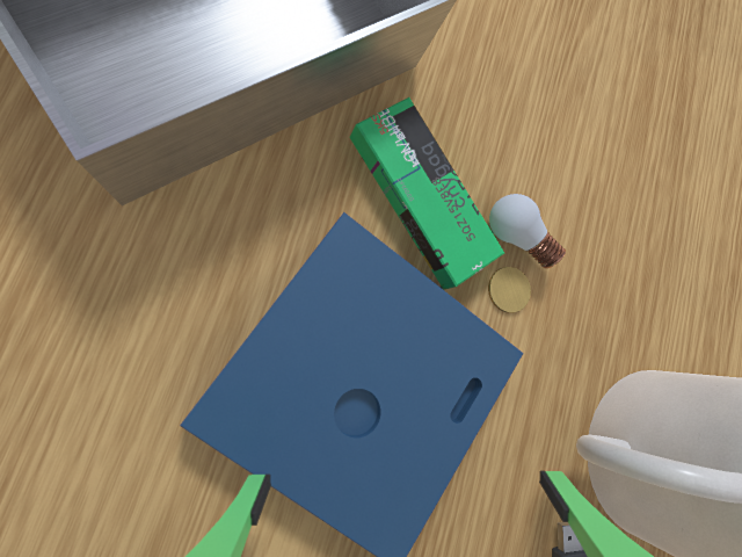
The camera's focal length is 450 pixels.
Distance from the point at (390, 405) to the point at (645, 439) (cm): 11.5 cm
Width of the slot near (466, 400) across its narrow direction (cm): 0.7 cm
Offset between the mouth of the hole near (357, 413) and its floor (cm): 0.5 cm
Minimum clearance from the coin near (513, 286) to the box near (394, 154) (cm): 0.7 cm
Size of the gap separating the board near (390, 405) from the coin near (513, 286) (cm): 1.5 cm
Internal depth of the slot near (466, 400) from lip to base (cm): 0.6 cm
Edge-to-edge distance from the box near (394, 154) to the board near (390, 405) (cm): 0.5 cm
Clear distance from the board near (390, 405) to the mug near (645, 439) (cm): 3.7 cm
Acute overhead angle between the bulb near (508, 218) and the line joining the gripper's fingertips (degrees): 42 deg
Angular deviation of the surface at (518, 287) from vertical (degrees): 90 deg
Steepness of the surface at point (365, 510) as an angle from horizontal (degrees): 0 deg
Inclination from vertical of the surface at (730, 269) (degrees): 90 deg
